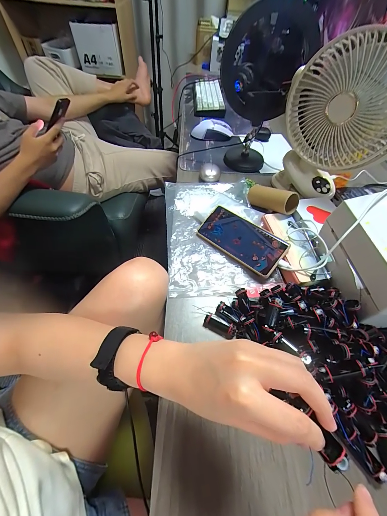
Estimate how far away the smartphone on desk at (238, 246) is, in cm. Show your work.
Endpoints: (207, 217), (278, 263)
True size: about 15.8 cm
Size in pixels = sqrt((278 - 207)^2 + (263 - 217)^2) = 85 px
Focal length: about 220 px
Distance = focal length * true size / size in pixels = 220 * 15.8 / 85 = 40.9 cm
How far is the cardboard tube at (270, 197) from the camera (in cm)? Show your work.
Endpoints: (247, 194), (298, 205)
True size: about 10.8 cm
Size in pixels = sqrt((298 - 247)^2 + (205 - 194)^2) = 52 px
Distance = focal length * true size / size in pixels = 220 * 10.8 / 52 = 45.7 cm
